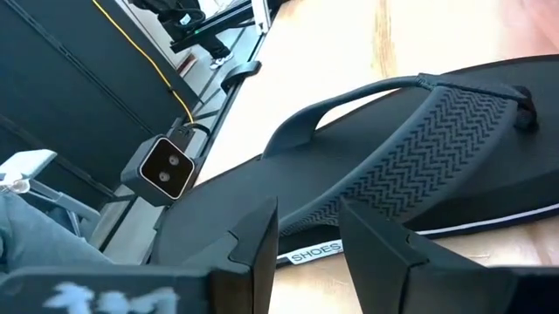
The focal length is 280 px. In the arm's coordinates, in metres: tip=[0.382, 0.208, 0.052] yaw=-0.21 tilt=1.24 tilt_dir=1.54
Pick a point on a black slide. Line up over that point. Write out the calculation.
Black slide: at (441, 153)
Going straight down, the gripper lands at: (320, 222)
Offset right in the picture ~ 0.052 m
Offset up in the picture ~ 0.013 m
Picture right, in the arm's axes = (cos(yaw), sin(yaw)) = (cos(-0.21), sin(-0.21)) = (0.978, -0.208)
Picture up, in the arm's axes = (-sin(yaw), cos(yaw)) = (0.208, 0.978)
Move = offset right * picture right + offset up * picture up = 0.052 * (0.978, -0.208) + 0.013 * (0.208, 0.978) = (0.054, 0.002) m
Target = tip + move = (0.382, 0.208) + (0.054, 0.002) = (0.436, 0.210) m
Distance to move = sqrt(0.054**2 + 0.002**2) = 0.054 m
Lined up to begin with (within 0.02 m)? 0.054 >= 0.02, so no
